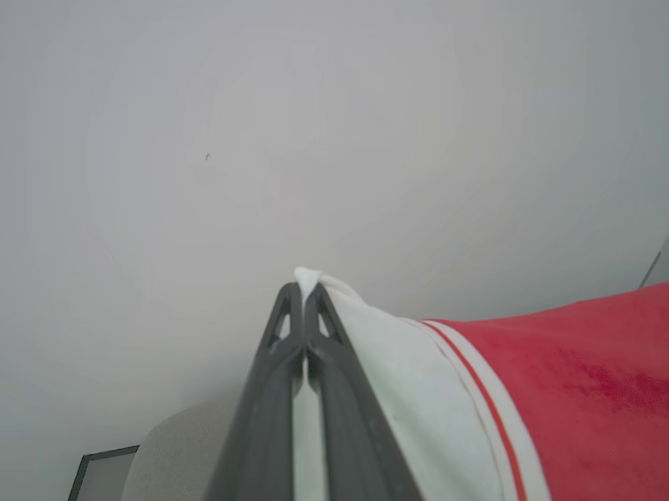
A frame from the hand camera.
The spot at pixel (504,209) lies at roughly 538 mm from the camera.
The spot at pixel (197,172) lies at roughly 413 mm from the camera.
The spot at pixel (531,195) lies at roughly 531 mm from the camera.
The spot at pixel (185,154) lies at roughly 396 mm from the camera.
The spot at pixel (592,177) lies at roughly 527 mm from the camera.
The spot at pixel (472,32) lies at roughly 373 mm from the camera.
